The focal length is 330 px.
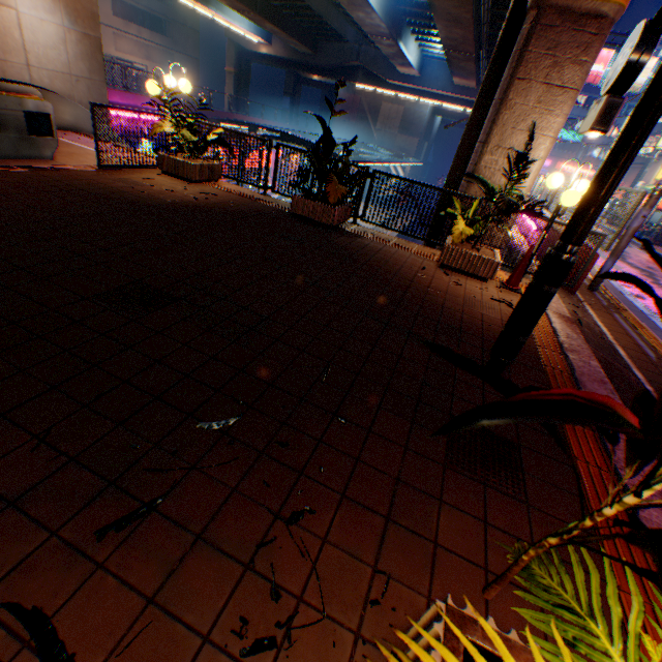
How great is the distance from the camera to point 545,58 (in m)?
6.23

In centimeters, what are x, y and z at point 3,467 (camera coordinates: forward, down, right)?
(174, 71, -172)

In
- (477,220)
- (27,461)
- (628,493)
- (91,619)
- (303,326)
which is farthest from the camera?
(477,220)

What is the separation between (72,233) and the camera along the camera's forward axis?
14.0ft

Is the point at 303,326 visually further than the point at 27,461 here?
Yes

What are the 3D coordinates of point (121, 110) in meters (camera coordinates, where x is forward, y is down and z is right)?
(6.82, -4.55, -4.31)

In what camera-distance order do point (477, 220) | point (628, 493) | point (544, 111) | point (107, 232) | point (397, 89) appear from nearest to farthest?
1. point (628, 493)
2. point (107, 232)
3. point (477, 220)
4. point (544, 111)
5. point (397, 89)

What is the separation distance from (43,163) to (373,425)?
329 inches

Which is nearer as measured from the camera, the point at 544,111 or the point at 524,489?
the point at 524,489

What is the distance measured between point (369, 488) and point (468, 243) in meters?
6.21

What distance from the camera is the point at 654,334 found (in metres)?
6.46

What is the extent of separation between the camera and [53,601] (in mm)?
1351

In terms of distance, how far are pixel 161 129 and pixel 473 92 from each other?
34.4m

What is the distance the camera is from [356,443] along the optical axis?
2.38 m

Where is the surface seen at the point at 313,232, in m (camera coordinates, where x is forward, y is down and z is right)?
(6.68, -1.99, -0.34)

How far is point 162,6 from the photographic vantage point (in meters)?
39.4

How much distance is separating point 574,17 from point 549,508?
8195 millimetres

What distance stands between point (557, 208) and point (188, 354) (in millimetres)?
6725

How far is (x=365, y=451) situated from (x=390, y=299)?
274 cm

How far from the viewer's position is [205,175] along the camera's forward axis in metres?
8.03

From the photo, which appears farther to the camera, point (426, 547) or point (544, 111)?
point (544, 111)

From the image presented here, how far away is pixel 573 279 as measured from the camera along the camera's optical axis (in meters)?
6.93

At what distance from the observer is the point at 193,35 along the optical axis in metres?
44.5
